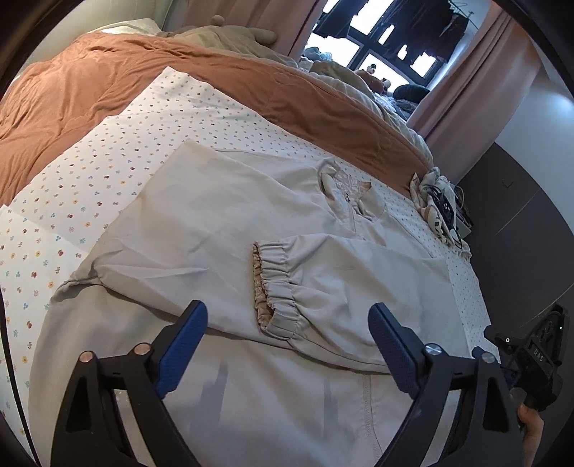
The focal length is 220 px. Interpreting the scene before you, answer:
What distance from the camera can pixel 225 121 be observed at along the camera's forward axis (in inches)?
16.48

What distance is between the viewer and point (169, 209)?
0.215 m

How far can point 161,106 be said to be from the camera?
35.1cm

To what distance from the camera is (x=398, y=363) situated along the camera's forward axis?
2.81 inches

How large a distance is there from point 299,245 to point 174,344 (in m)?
0.210

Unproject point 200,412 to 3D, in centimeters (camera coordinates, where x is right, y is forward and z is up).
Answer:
(-6.3, 12.0, -12.6)

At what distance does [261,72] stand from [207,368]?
63.1 cm

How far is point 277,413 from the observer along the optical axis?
14.4cm

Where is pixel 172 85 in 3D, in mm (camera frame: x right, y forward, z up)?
(-255, 354, 361)

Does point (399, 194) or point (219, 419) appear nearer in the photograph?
point (219, 419)

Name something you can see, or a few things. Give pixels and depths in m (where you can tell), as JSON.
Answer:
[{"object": "rust-brown duvet", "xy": [108, 79]}, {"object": "flowered bedsheet", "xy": [90, 169]}, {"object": "large pale beige jacket", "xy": [230, 223], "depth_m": 0.246}]

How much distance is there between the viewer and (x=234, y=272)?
208 millimetres

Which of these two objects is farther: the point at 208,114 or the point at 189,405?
the point at 208,114

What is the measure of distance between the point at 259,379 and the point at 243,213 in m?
0.187

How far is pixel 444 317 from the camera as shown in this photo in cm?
32.8

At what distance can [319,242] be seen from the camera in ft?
0.936

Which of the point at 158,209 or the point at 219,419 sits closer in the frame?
the point at 219,419

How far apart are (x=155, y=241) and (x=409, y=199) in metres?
0.727
